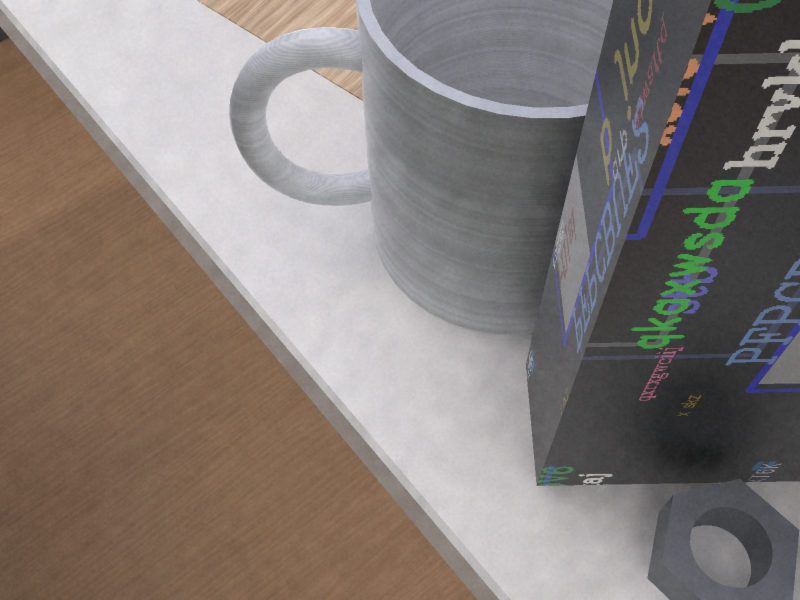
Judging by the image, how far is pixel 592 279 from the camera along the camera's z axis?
17.4 centimetres

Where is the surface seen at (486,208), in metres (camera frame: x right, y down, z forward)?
(0.021, -0.023, 0.225)

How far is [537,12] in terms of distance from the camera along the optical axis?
274mm

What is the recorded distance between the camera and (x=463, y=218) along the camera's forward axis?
0.761 feet

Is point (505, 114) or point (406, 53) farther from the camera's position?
point (406, 53)

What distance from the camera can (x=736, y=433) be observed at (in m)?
0.222

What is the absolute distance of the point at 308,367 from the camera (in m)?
0.278

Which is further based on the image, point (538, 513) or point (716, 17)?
point (538, 513)

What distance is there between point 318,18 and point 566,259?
0.190 m

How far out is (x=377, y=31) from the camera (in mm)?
207

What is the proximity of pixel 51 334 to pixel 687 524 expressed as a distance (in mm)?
1085

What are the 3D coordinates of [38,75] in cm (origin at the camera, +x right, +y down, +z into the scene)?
(-55.7, -34.6, 140.8)

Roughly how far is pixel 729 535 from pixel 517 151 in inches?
4.92

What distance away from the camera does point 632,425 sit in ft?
0.712

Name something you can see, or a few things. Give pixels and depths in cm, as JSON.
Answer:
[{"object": "mug", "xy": [446, 145], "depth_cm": 21.1}]

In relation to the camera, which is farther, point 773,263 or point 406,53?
point 406,53

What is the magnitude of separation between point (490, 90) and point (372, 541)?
0.819m

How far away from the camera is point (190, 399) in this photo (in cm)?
113.5
